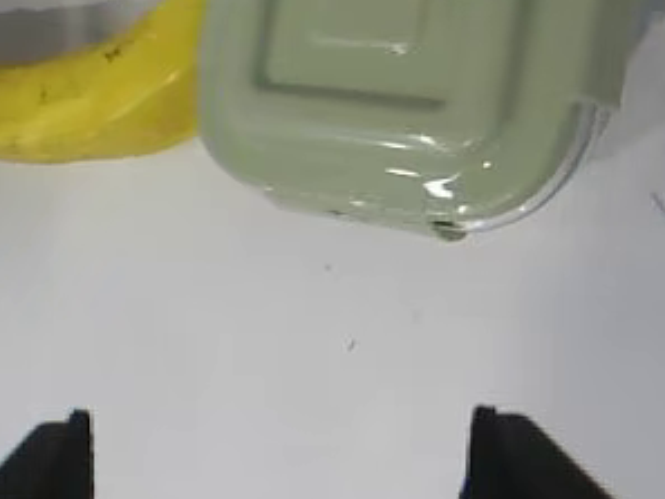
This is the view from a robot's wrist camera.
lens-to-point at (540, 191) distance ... 0.23 m.
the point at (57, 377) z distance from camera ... 0.39 m.
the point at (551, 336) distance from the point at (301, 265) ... 0.08 m.
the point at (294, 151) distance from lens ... 0.26 m.
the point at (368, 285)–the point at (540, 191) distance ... 0.09 m.
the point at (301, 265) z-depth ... 0.33 m.
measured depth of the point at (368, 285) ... 0.32 m.
